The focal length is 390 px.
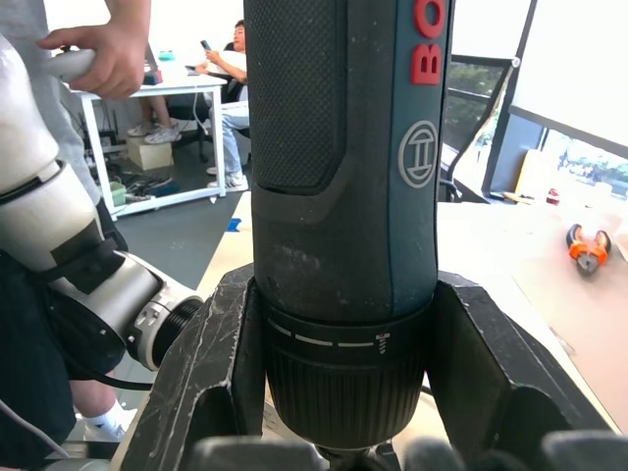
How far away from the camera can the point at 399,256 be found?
69mm

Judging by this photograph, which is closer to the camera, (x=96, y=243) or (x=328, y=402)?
(x=328, y=402)

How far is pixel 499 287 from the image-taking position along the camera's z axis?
1.674 feet

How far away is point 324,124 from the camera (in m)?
0.062

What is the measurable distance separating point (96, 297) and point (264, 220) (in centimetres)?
24.3

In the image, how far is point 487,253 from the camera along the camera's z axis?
59.4 centimetres

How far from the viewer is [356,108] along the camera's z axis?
6.1 centimetres

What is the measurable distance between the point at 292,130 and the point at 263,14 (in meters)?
0.019

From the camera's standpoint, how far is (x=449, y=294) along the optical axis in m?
0.077

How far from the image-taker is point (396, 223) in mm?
67

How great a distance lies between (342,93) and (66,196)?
0.255 m

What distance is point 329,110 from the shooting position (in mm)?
62

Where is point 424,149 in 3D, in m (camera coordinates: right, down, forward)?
(0.019, -0.014, 0.065)

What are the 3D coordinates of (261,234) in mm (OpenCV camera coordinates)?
(-10, 0, 74)

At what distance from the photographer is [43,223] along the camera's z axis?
0.798 ft

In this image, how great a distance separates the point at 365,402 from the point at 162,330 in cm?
21.9

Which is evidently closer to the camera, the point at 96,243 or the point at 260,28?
the point at 260,28

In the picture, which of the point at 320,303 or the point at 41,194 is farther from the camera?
the point at 41,194

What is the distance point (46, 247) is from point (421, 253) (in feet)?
0.869

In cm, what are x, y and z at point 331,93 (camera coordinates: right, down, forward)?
(0.3, -2.2, 6.1)
